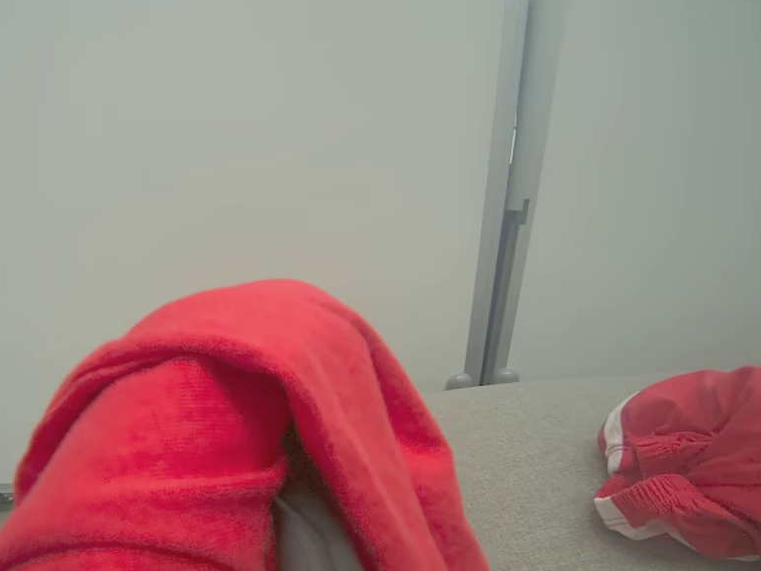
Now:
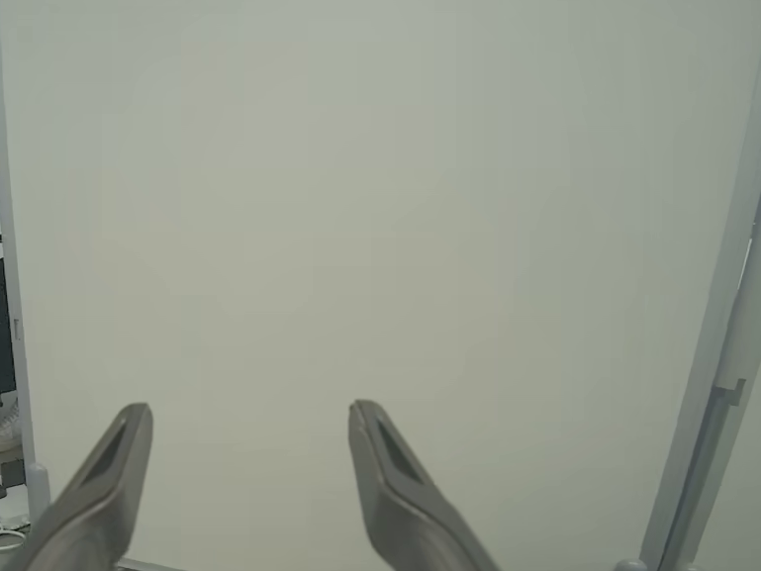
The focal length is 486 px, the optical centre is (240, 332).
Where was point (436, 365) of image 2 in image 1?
[276, 229]
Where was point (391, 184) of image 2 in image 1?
[204, 44]
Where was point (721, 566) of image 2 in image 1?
[529, 365]
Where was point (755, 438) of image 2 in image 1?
[541, 251]
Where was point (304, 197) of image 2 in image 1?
[116, 67]
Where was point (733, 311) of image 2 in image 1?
[516, 140]
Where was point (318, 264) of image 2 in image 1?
[145, 141]
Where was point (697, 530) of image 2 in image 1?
[503, 337]
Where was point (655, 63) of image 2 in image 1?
out of view
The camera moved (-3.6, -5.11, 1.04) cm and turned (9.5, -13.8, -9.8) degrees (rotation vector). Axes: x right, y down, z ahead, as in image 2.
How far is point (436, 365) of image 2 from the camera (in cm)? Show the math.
In image 1: (276, 229)
Lens distortion: small
Without the rotation = (276, 229) rotated by (-9.5, 13.8, 9.8) degrees = (407, 326)
Shift in y = 326 - 365 = -39 px
Pixels from centre = 326 - 332 = -6 px
Depth = (focal length * move down - pixels from centre * move ahead) / shift = (486 * (-5.11) - (-6) * 1.04) / (-39) = (-2483.46 - (-6.24)) / (-39) = -2477.22 / (-39) = 63.5 cm
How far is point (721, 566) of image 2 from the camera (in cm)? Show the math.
In image 1: (529, 365)
Lens distortion: too large to triangulate
Depth by eye: about 58.6 cm
